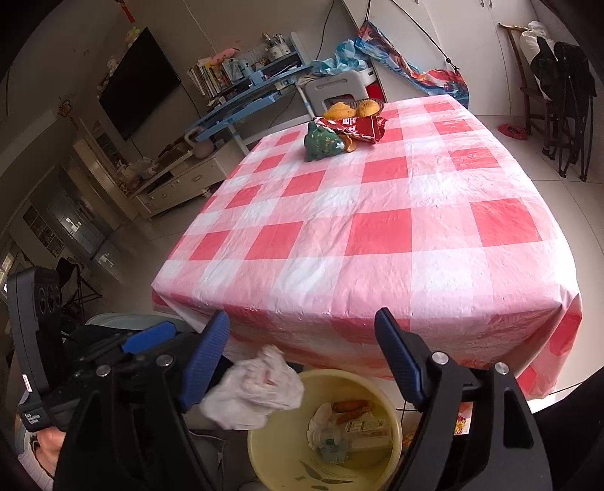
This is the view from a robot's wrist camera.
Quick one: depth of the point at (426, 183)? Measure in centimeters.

Its depth is about 20.2 cm.

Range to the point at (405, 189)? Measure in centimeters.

Its depth is about 21.0 cm.

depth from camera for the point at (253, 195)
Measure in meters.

Approximately 0.349 m.

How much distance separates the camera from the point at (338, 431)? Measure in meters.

Looks like 0.355 m.

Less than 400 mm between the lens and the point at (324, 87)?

no

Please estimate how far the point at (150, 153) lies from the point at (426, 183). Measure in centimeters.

roughly 272.0 cm

